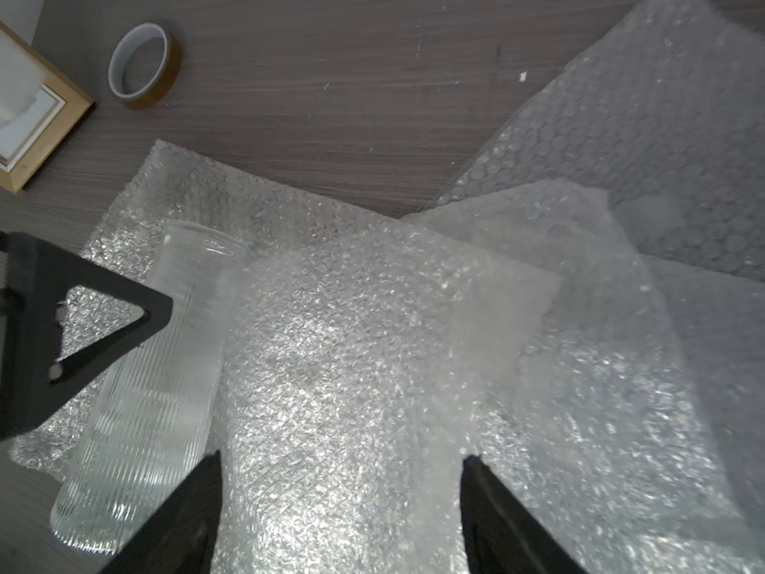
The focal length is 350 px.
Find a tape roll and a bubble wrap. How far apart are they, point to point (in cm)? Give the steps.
Tape roll: pixel (139, 99), depth ≈ 36.8 cm
Bubble wrap: pixel (684, 116), depth ≈ 21.0 cm
Offset across the image ≈ 43.5 cm
Depth offset = 36.8 − 21.0 = 15.8 cm
Straight-line distance = √(offset across the image² + depth offset²) = √(43.5² + 15.8²) = 46.3 cm
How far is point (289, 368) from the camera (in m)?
0.266
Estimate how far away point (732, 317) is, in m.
0.185
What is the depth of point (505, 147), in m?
0.242
